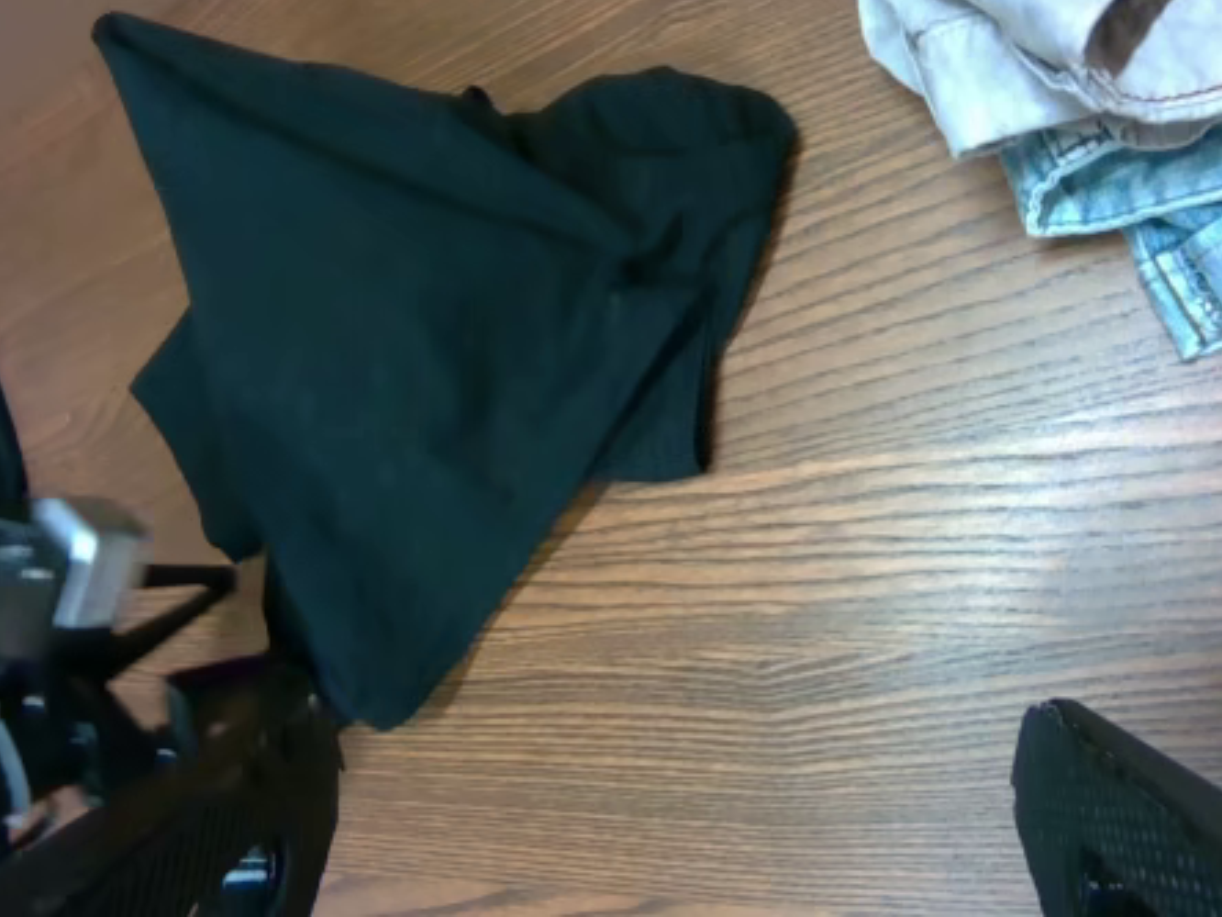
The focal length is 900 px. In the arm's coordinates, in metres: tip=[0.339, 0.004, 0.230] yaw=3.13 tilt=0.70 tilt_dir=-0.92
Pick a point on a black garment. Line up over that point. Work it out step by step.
Black garment: at (472, 268)
Going straight down, the gripper lands at: (1000, 586)
Offset right in the image ≈ -0.220 m
Offset up in the image ≈ 0.132 m
Image right, in the arm's axes = (cos(yaw), sin(yaw)) = (cos(3.13), sin(3.13)) = (-1.000, 0.012)
Image up, in the arm's axes = (-sin(yaw), cos(yaw)) = (-0.012, -1.000)
Move = offset right * image right + offset up * image up = -0.220 * (-1.000, 0.012) + 0.132 * (-0.012, -1.000) = (0.218, -0.135) m
Goal = tip + move = (0.339, 0.004) + (0.218, -0.135) = (0.557, -0.131) m
Distance to move = sqrt(0.218^2 + (-0.135)^2) = 0.256 m
Lined up already (within 0.02 m)? 0.256 >= 0.02, so no
